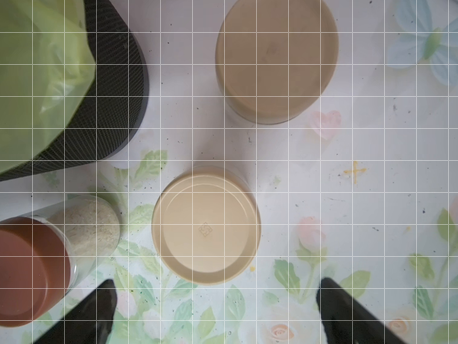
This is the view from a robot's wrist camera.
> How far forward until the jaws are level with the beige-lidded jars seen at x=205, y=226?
5.8cm
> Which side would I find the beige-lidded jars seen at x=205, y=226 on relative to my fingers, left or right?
left
